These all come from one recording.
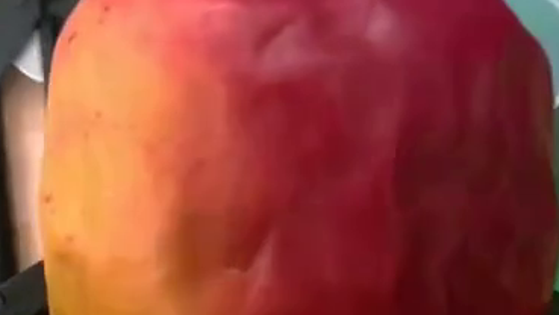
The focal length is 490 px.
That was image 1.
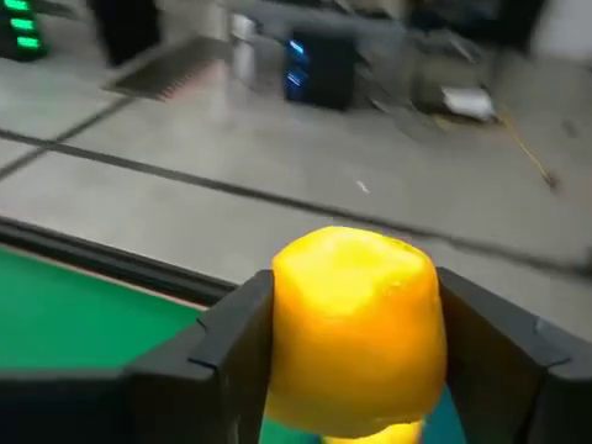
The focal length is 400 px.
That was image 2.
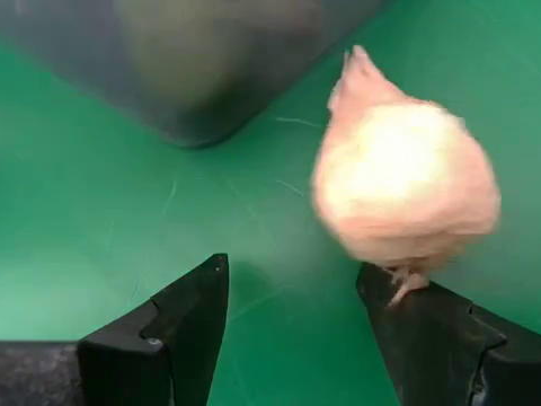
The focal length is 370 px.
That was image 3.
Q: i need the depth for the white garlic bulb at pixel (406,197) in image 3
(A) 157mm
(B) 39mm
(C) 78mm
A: C
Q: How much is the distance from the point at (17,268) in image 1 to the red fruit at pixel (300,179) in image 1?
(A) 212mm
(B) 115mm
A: A
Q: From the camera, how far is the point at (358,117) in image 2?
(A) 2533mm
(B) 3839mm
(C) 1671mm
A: A
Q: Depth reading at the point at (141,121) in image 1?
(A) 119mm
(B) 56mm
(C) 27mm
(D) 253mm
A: B
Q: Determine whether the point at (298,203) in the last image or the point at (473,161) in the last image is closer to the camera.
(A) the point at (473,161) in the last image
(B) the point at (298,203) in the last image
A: A
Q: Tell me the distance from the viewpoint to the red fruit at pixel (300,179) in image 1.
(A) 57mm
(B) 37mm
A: A
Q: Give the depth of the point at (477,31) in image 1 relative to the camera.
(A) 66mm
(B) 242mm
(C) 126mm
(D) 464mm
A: A
